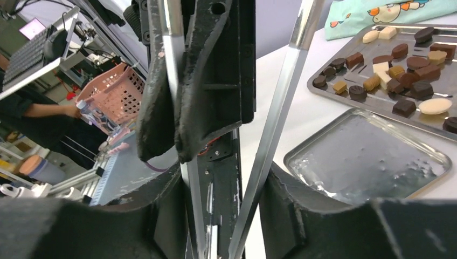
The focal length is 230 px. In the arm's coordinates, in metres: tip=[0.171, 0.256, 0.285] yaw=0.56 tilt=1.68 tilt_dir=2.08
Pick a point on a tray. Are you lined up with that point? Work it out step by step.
Tray: pixel (359, 147)
Going straight down, the gripper lands: below the image
Offset right in the image ~ 0.118 m
Offset up in the image ~ 0.176 m
Image right, in the arm's axes = (cos(yaw), sin(yaw)) = (cos(0.56), sin(0.56)) = (0.847, 0.531)
Image up, in the arm's axes = (-sin(yaw), cos(yaw)) = (-0.531, 0.847)
Move = offset right * image right + offset up * image up = 0.118 * (0.847, 0.531) + 0.176 * (-0.531, 0.847) = (0.006, 0.212) m
Target = tip + move = (0.171, 0.256) + (0.006, 0.212) = (0.177, 0.468) m
Length of the move = sqrt(0.006**2 + 0.212**2) = 0.212 m
Lined up (within 0.02 m)? 0.212 >= 0.02, so no
